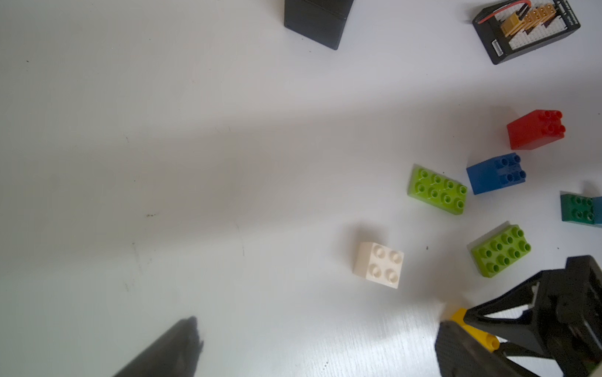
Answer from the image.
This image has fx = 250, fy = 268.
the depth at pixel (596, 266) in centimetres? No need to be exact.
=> Around 15 cm
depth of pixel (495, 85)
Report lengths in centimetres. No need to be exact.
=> Around 31 cm
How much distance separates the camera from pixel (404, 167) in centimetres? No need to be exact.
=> Around 28 cm
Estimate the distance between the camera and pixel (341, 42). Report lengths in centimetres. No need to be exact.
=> Around 30 cm
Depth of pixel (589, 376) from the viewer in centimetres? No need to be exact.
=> Around 14 cm
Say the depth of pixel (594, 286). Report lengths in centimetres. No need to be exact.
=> Around 15 cm
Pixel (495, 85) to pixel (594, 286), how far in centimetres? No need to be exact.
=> Around 25 cm
